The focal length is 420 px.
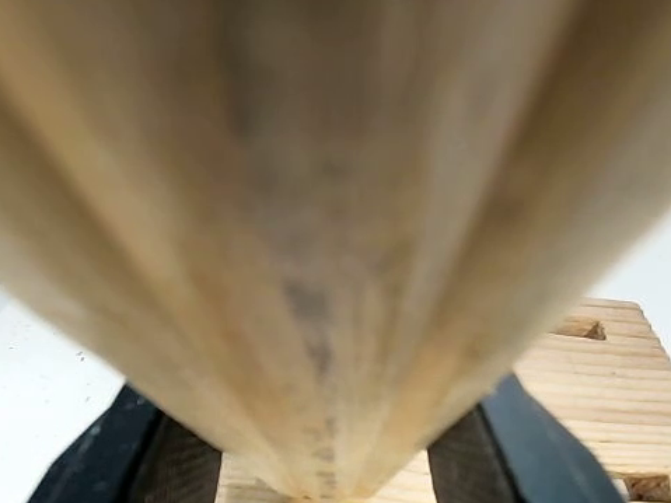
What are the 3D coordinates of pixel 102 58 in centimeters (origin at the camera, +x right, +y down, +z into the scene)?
(-1.7, -1.4, 3.4)

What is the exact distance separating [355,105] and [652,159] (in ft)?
0.09

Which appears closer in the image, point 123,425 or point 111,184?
point 111,184

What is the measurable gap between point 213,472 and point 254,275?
55 mm

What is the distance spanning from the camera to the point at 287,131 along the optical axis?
36 millimetres

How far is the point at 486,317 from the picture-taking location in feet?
0.17

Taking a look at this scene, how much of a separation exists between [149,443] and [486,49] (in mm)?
63

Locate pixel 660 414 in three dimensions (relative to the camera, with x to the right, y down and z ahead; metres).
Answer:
(0.115, 0.057, 0.143)

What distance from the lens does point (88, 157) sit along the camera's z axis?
0.04 metres

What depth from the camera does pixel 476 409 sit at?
6.4 cm

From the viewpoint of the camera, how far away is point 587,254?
0.153 feet

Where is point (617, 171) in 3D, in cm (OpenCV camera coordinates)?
(2.6, -0.7, 4.0)

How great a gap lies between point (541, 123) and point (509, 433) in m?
0.04

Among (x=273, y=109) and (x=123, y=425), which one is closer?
(x=273, y=109)

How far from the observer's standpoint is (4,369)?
19.8 cm

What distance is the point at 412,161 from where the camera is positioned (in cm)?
3.8

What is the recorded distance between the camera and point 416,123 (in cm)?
3.6

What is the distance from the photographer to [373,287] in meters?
0.05

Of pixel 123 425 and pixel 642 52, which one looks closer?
pixel 642 52
